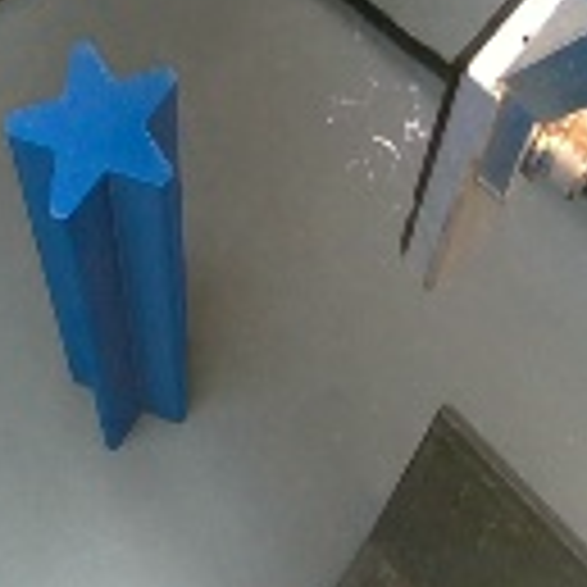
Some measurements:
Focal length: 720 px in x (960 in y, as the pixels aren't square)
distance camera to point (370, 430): 25.3 cm.
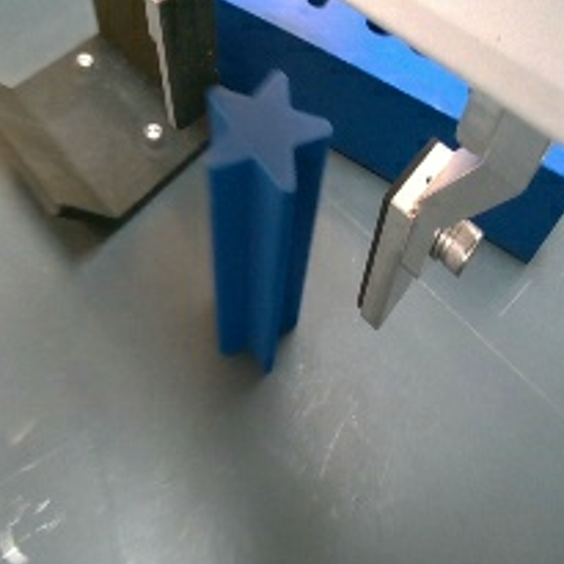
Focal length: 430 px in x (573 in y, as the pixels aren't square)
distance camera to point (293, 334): 22.3 cm.
